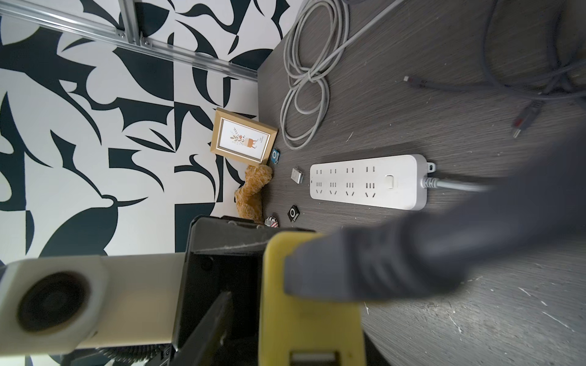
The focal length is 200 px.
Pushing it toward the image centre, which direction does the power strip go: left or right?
Left.

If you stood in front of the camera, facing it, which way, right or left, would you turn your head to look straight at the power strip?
Left.

